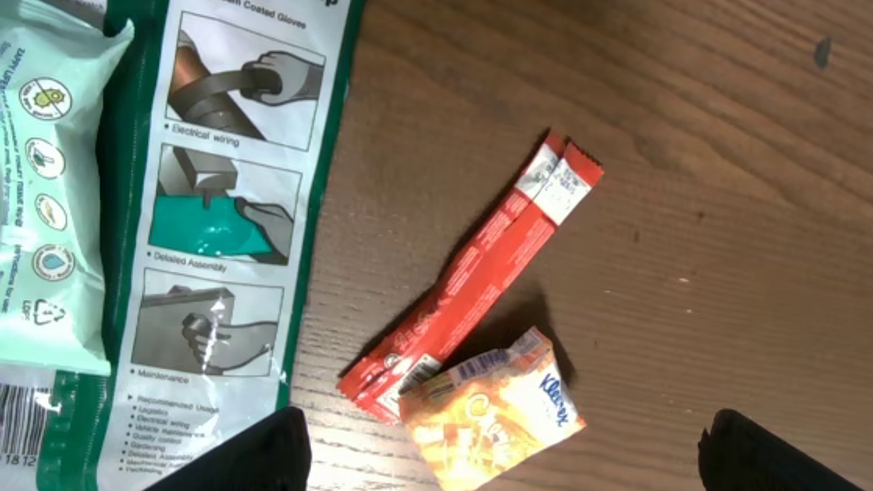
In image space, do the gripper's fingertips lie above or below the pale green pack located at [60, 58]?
below
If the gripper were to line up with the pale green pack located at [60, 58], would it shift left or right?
left
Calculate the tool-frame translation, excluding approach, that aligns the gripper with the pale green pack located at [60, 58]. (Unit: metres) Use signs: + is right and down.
(-0.137, -0.059)
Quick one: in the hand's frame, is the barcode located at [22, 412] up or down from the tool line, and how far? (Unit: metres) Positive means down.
0.064
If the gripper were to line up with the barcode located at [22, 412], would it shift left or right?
left
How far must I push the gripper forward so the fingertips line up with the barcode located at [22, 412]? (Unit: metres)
0.073
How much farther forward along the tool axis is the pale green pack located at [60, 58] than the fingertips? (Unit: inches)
3.8
